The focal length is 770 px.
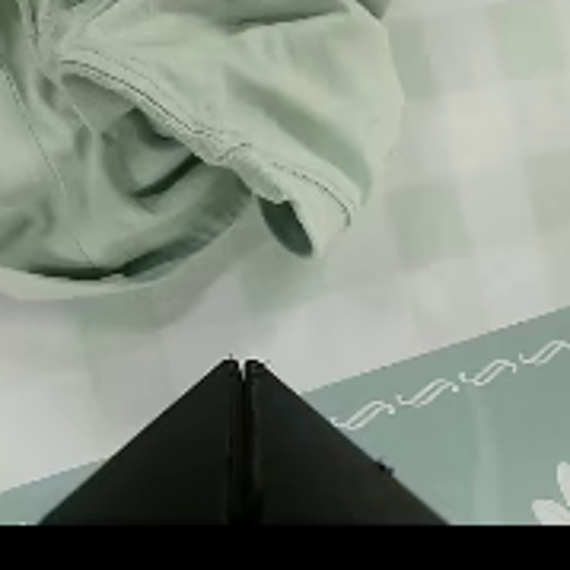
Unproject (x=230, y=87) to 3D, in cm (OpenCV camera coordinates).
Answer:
(-2.4, -8.7, 33.3)

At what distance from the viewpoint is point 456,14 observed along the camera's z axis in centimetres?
37.3

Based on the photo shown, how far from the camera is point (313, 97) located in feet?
1.138

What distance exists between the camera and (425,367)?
368 mm

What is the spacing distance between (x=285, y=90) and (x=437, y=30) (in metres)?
0.086

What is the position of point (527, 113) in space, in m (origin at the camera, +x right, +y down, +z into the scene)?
(0.121, -0.086, 0.386)

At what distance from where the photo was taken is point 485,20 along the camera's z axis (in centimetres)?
37.9

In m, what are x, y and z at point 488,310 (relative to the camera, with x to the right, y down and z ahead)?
(0.100, 0.012, 0.380)

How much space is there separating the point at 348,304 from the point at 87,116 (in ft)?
0.466

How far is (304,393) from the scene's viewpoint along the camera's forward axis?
346 millimetres

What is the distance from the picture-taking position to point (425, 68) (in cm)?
36.7

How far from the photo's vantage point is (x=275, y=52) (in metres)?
0.340

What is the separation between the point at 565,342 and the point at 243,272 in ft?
0.571

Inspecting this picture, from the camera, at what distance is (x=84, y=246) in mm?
313

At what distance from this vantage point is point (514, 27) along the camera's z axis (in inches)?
15.15

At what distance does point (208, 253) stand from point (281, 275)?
3.5cm
